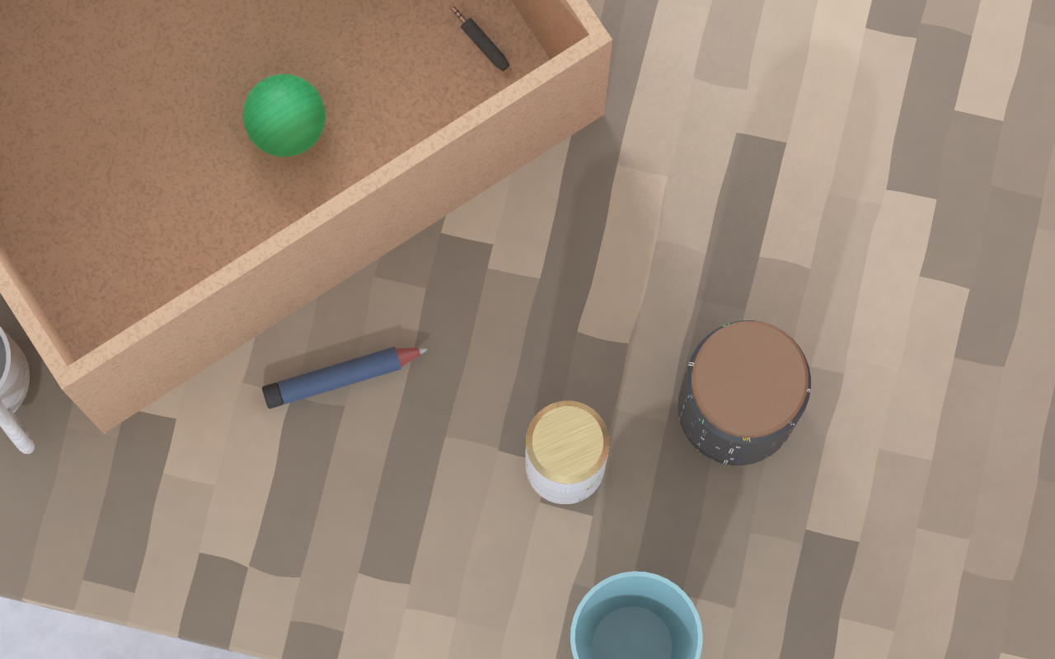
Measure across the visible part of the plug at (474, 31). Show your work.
True span ≈ 5.6 cm
Endpoints: (452, 7), (506, 68)
Span in the image = sqrt((506 - 452)^2 + (68 - 7)^2) = 81 px
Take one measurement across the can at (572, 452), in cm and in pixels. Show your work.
True span ≈ 5.1 cm
Endpoints: (526, 451), (608, 453)
Span in the image = sqrt((608 - 526)^2 + (453 - 451)^2) = 82 px
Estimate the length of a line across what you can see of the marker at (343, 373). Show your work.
True span ≈ 11.3 cm
Endpoints: (264, 398), (426, 349)
Span in the image = sqrt((426 - 264)^2 + (398 - 349)^2) = 169 px
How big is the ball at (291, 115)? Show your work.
True span ≈ 5.5 cm
Endpoints: (242, 115), (325, 115)
Span in the image = 325 - 242 = 83 px
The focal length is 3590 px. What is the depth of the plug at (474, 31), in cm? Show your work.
Distance = focal length * true span / span in the image = 3590 * 5.6 / 81 = 248.2 cm
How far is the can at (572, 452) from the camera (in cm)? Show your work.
Distance = focal length * true span / span in the image = 3590 * 5.1 / 82 = 223.3 cm
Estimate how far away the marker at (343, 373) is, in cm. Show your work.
Distance = focal length * true span / span in the image = 3590 * 11.3 / 169 = 240.0 cm
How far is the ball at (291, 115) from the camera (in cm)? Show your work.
Distance = focal length * true span / span in the image = 3590 * 5.5 / 83 = 237.9 cm
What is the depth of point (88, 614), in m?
2.38
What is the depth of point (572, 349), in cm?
240.6
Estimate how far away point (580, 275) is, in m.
2.41
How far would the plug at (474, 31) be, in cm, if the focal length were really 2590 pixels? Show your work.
Distance = focal length * true span / span in the image = 2590 * 5.6 / 81 = 179.1 cm
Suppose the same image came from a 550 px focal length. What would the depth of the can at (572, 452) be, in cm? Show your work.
Distance = focal length * true span / span in the image = 550 * 5.1 / 82 = 34.2 cm
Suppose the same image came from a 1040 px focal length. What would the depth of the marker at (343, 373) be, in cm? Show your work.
Distance = focal length * true span / span in the image = 1040 * 11.3 / 169 = 69.5 cm
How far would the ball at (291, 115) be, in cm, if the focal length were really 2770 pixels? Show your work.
Distance = focal length * true span / span in the image = 2770 * 5.5 / 83 = 183.6 cm
